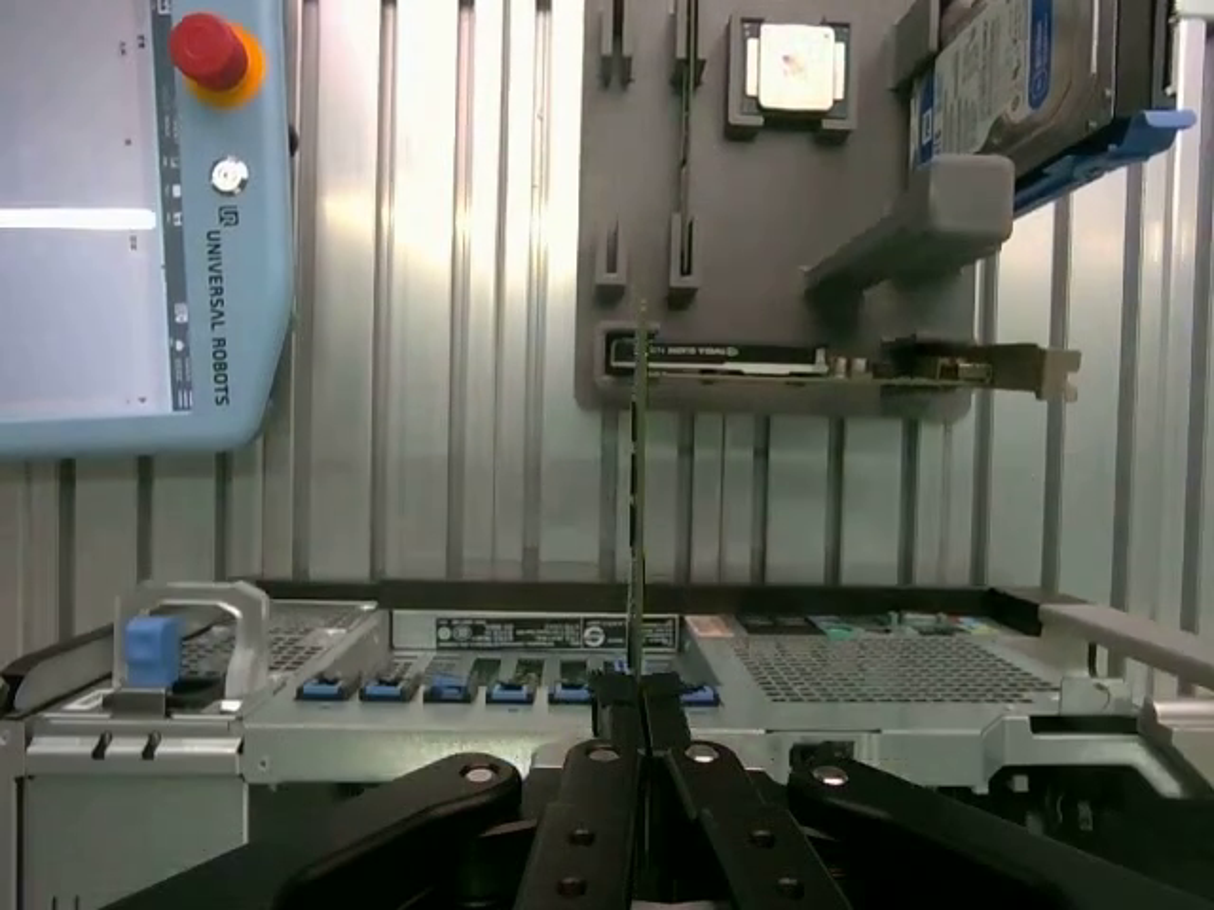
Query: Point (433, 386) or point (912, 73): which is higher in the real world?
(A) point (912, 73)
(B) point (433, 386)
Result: A
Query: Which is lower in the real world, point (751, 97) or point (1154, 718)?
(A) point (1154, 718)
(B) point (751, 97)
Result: B
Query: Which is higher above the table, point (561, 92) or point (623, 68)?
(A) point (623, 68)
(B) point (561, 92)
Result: A
